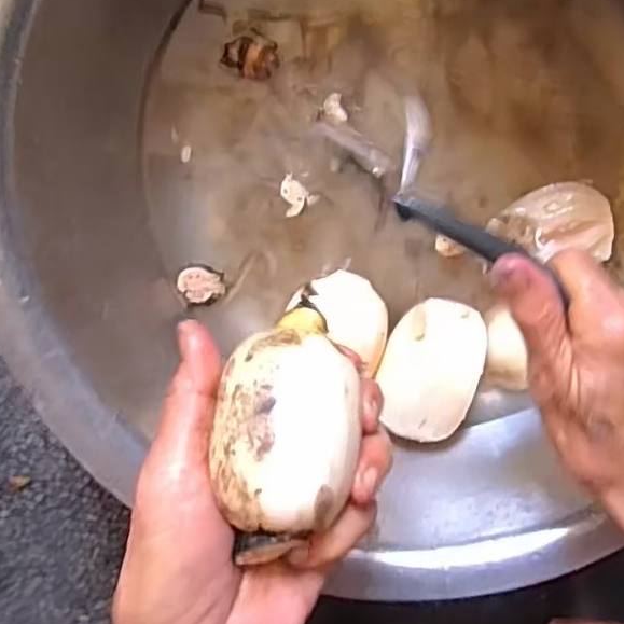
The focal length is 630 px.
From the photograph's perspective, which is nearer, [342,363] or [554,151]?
[342,363]

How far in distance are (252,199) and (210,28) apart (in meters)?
0.106

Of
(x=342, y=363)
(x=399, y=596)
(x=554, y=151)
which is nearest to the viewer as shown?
(x=342, y=363)

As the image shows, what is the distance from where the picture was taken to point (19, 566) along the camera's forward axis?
0.507m

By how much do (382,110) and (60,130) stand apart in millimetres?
175

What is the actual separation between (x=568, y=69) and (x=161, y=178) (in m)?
0.264

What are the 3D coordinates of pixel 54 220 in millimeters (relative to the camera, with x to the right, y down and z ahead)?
(-122, -50, 349)

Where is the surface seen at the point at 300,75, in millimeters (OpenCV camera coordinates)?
(-5, -147, 384)

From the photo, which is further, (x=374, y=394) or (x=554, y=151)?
(x=554, y=151)

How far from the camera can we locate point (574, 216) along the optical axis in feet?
1.224

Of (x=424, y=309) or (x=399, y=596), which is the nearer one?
(x=399, y=596)

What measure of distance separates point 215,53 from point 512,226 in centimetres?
21.1

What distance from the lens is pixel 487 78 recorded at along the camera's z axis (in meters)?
0.375

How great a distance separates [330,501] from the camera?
0.809ft

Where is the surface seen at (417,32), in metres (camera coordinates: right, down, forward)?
(0.067, -0.178, 0.375)

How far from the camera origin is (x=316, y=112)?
388 millimetres

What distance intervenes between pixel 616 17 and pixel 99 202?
327 mm

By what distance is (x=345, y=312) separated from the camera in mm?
391

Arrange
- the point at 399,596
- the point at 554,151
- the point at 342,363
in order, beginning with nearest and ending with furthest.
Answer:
the point at 342,363, the point at 399,596, the point at 554,151

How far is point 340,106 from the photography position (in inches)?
14.90

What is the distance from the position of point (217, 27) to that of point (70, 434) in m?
0.233

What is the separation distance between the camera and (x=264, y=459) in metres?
0.241

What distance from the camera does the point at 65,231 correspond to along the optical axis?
355mm
